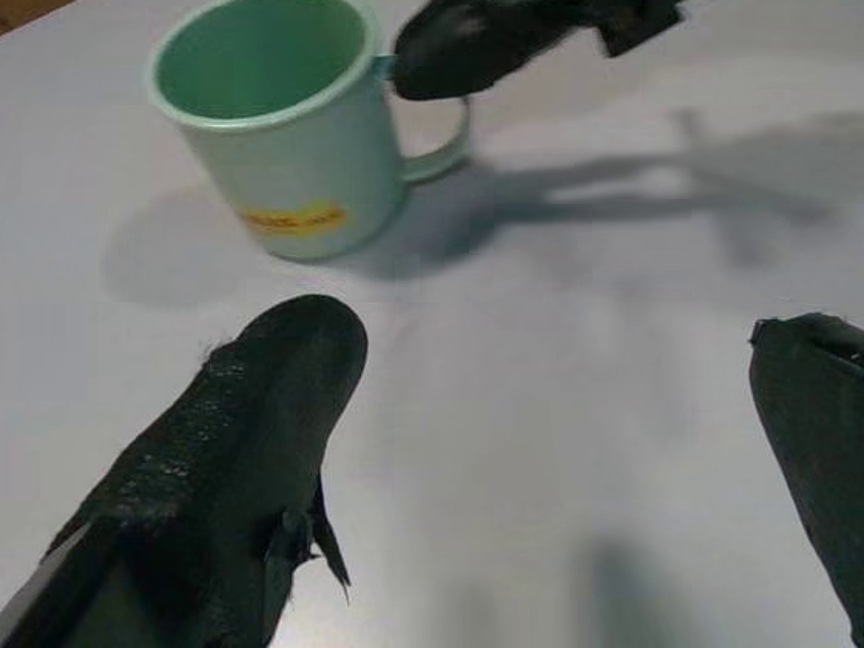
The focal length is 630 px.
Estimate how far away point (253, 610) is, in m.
0.07
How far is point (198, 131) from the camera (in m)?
0.22
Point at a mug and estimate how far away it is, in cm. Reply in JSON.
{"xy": [286, 116], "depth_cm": 21.5}
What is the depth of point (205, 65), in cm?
25.3
